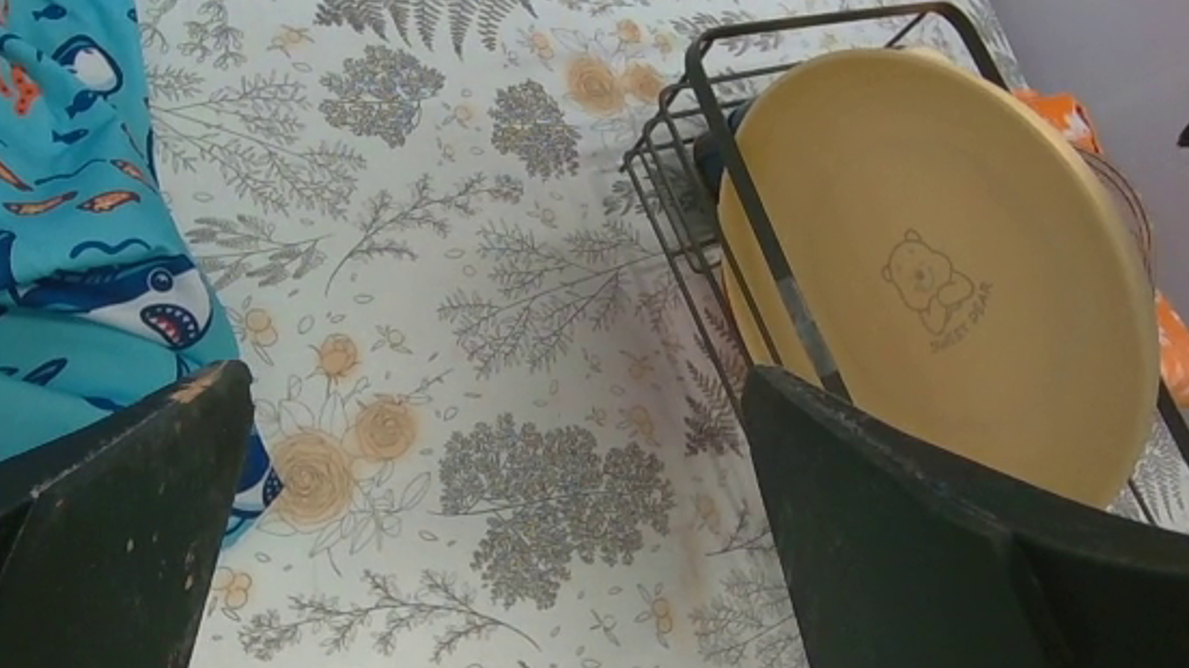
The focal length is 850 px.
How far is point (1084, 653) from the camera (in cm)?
6.3
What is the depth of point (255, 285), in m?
0.38
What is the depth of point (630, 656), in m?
0.40
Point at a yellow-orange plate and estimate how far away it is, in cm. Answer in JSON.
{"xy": [978, 294], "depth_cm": 31.0}
